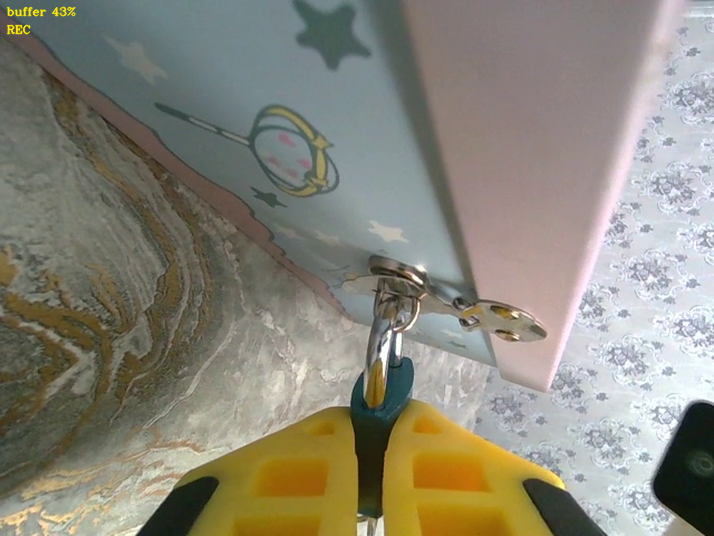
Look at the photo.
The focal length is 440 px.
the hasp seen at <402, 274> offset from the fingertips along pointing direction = 0.4 inches.
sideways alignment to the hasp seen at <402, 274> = Right: 0.3 inches.
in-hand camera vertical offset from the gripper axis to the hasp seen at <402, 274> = Up: 1.3 inches.
